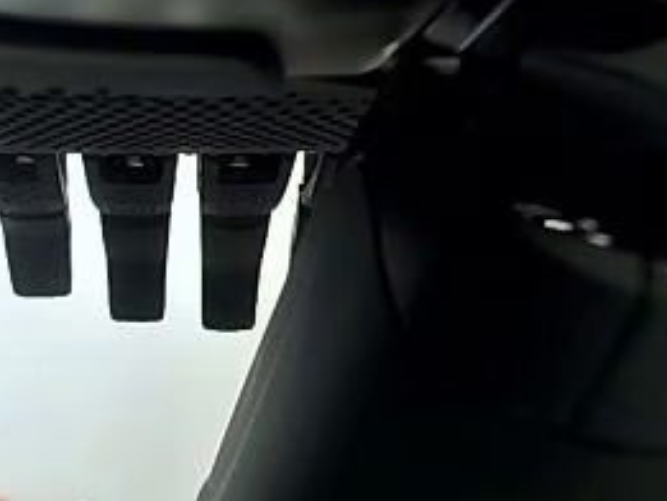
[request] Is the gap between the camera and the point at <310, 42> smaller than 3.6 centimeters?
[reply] No.
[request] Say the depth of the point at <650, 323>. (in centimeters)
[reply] ~5.7 centimeters.
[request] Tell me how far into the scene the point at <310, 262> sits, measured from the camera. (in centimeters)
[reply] ~6.5 centimeters.
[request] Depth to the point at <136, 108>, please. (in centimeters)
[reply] ~7.5 centimeters.
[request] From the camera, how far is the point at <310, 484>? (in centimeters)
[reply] ~6.2 centimeters.
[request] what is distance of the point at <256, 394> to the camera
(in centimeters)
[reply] ~6.9 centimeters.
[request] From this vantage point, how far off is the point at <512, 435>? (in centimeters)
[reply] ~5.9 centimeters.
